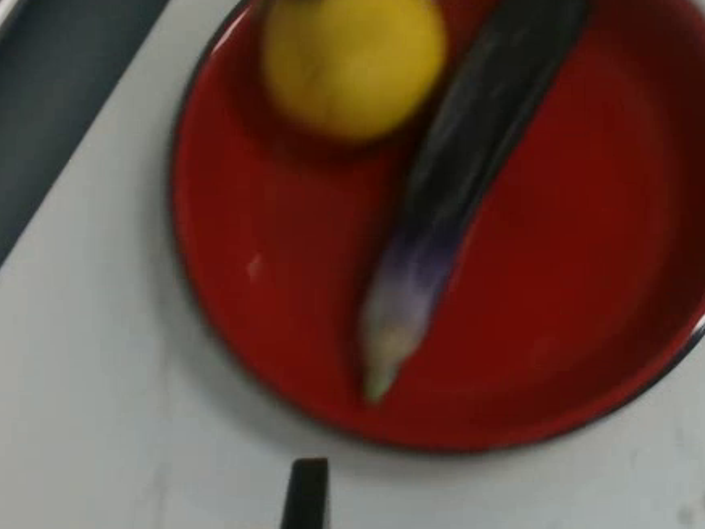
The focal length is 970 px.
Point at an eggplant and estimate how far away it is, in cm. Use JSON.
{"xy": [499, 87], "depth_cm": 41.6}
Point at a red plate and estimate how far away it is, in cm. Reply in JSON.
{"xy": [607, 245], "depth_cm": 42.2}
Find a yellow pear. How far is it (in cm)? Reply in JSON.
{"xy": [355, 36], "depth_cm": 39.7}
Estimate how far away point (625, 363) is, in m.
0.394
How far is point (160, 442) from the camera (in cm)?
41.7
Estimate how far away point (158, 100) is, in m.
0.459
